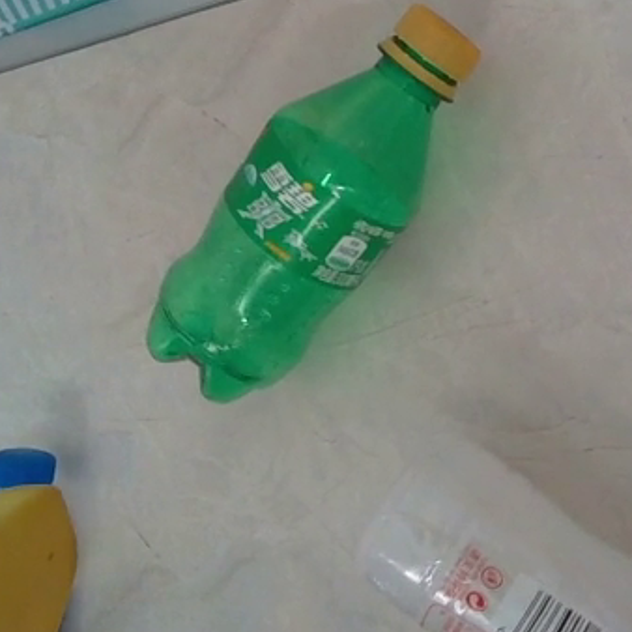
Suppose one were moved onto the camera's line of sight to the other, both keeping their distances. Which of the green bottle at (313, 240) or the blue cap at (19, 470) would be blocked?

The blue cap

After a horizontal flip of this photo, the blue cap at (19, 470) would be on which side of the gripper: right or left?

Right

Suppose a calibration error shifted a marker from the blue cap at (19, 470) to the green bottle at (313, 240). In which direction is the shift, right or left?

Right

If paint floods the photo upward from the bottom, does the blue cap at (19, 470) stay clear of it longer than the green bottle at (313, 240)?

No

